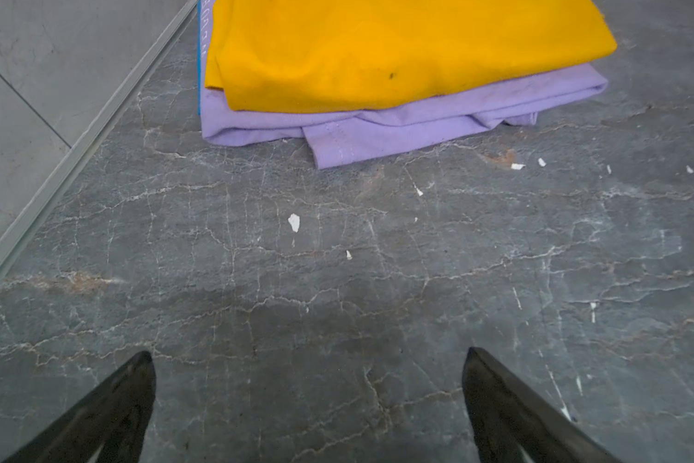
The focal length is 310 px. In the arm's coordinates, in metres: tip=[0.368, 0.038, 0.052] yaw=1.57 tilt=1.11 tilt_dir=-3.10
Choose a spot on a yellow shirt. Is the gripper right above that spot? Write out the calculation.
Yellow shirt: pixel (357, 20)
Where the gripper would land: (317, 392)
Gap right in the picture ~ 0.027 m
Gap up in the picture ~ 0.144 m
Picture right, in the arm's axes = (cos(yaw), sin(yaw)) = (cos(1.57), sin(1.57)) = (0.001, 1.000)
Picture up, in the arm's axes = (-sin(yaw), cos(yaw)) = (-1.000, 0.001)
Move = gap right * picture right + gap up * picture up = 0.027 * (0.001, 1.000) + 0.144 * (-1.000, 0.001) = (-0.144, 0.027) m
New position = tip + move = (0.368, 0.038) + (-0.144, 0.027) = (0.224, 0.065) m
Distance to move = sqrt((-0.144)**2 + 0.027**2) = 0.147 m
Lined up (within 0.02 m)? 0.147 >= 0.02, so no
